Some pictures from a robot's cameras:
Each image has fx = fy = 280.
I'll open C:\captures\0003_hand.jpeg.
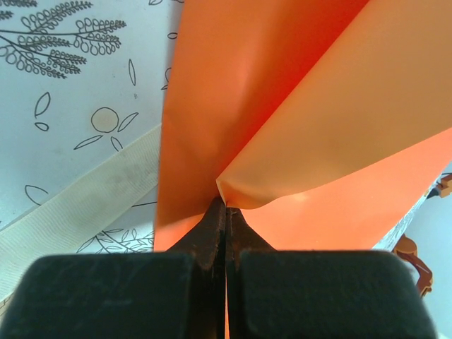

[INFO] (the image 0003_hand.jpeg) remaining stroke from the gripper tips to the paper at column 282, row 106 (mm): 24
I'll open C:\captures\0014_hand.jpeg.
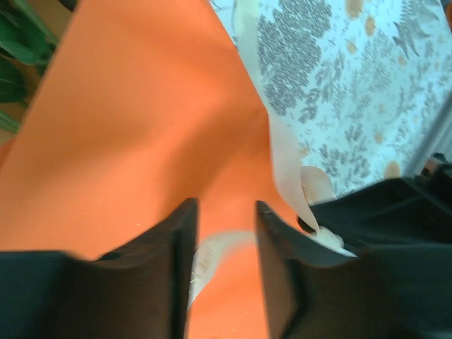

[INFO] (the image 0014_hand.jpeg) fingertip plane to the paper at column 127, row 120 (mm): 55
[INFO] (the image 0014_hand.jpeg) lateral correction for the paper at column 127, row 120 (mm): left by 63
